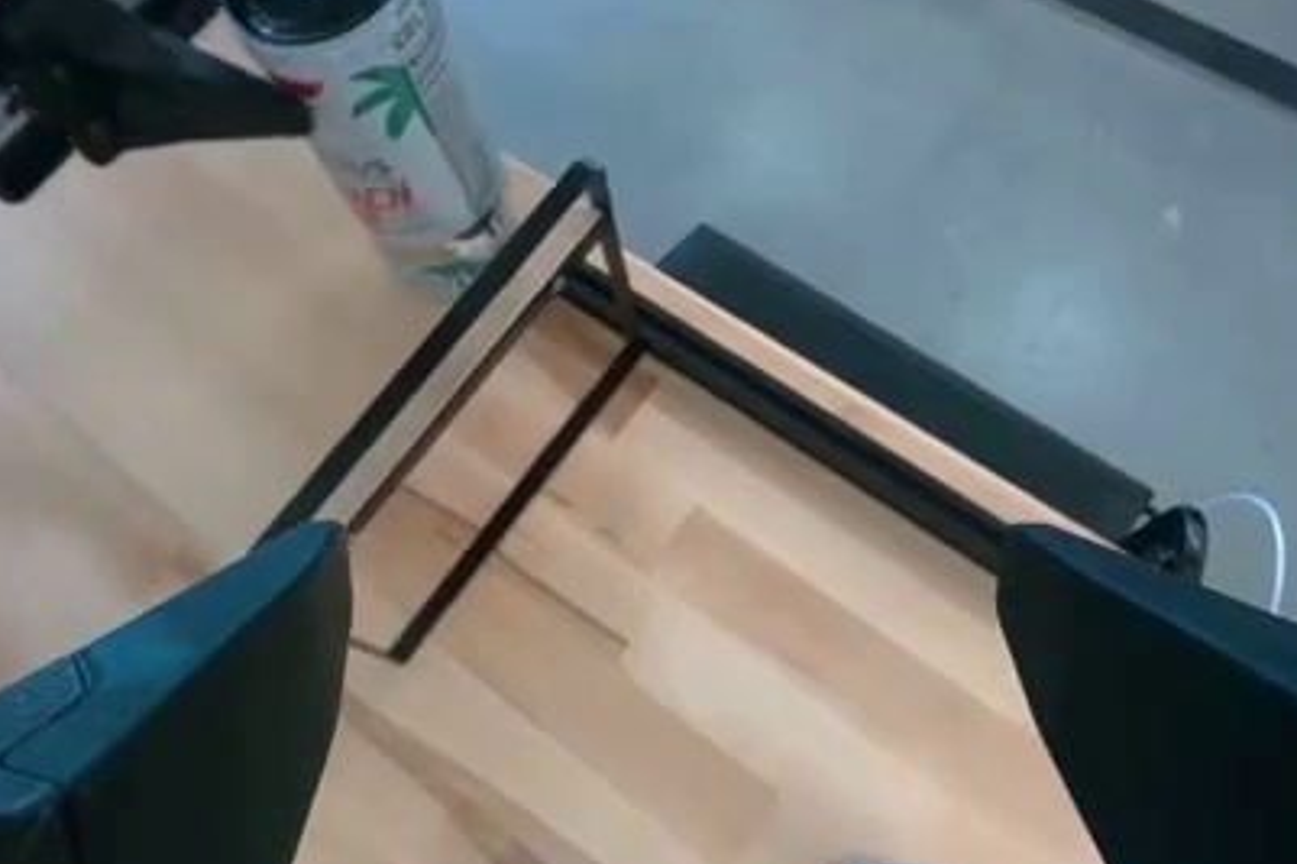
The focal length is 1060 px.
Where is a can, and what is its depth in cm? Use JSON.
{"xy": [367, 66], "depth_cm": 31.3}
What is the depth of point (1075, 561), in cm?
9.5
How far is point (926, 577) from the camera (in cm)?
50.2
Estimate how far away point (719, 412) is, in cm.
54.8
